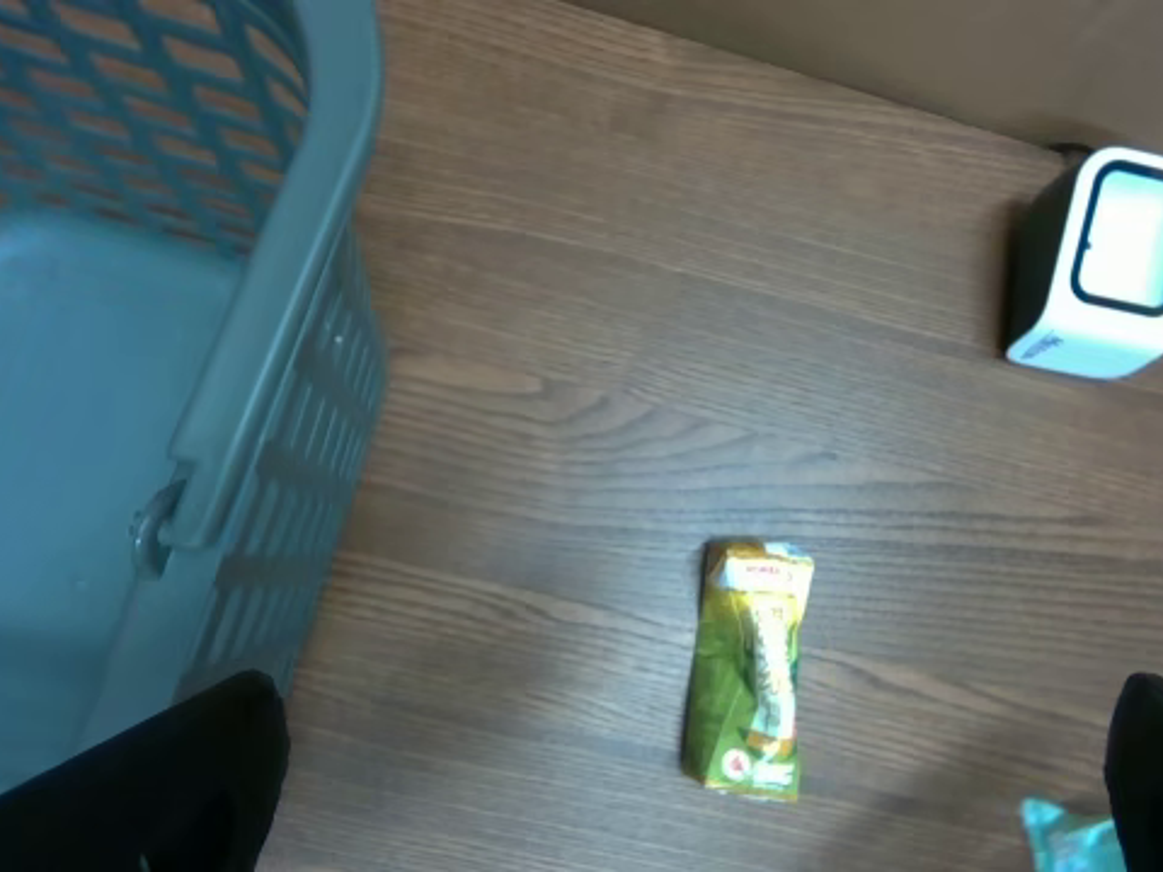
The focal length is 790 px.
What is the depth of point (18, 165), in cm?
36.8
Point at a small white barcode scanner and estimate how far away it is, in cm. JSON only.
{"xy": [1108, 238], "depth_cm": 46.6}
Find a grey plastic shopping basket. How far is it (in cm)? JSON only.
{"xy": [144, 352], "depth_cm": 42.4}
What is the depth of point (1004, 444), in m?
0.51
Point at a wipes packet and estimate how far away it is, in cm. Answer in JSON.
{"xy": [742, 706], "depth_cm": 42.1}
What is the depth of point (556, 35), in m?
0.51
